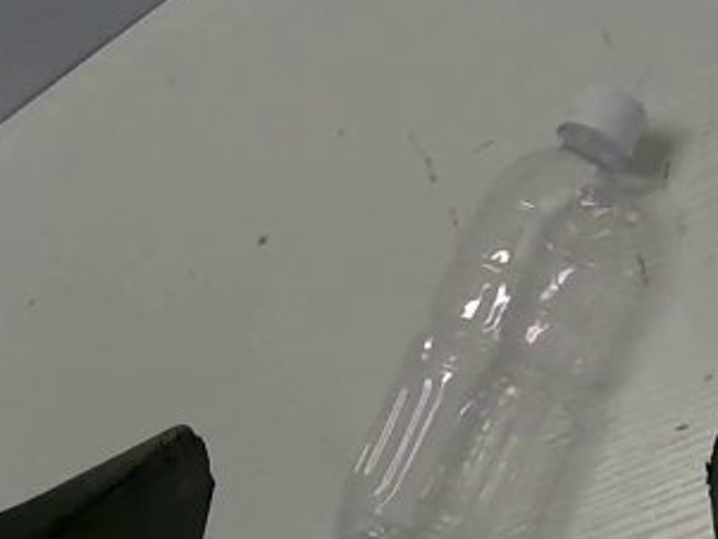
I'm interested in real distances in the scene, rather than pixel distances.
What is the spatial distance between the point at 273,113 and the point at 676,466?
322 millimetres

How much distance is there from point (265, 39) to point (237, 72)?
2.7 cm

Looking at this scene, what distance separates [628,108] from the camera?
0.371 metres

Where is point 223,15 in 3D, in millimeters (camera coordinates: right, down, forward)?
(-83, -159, 621)

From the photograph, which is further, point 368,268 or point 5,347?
point 5,347

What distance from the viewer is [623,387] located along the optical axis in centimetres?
36.8

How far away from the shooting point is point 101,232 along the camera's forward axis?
0.631 metres

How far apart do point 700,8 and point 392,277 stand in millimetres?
189

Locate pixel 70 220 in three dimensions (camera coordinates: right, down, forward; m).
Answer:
(-0.189, -0.031, 0.658)

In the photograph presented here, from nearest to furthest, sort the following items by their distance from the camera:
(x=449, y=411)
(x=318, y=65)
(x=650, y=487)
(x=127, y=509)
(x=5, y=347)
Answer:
(x=127, y=509) → (x=650, y=487) → (x=449, y=411) → (x=318, y=65) → (x=5, y=347)

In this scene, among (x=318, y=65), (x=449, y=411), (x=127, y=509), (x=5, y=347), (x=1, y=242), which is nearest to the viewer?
(x=127, y=509)

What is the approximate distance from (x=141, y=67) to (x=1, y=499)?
0.293 m

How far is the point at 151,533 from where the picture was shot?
127mm

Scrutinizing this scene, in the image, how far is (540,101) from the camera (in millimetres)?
442

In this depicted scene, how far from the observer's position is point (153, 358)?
1.836 feet

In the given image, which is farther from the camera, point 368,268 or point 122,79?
point 122,79

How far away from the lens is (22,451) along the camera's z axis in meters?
0.611

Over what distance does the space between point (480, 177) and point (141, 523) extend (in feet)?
1.137

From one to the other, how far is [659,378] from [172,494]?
10.53 inches

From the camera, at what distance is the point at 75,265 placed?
2.094ft

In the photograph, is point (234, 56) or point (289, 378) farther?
point (234, 56)

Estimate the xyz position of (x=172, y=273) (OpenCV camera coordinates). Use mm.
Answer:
(-107, 3, 573)

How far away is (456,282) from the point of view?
0.433m
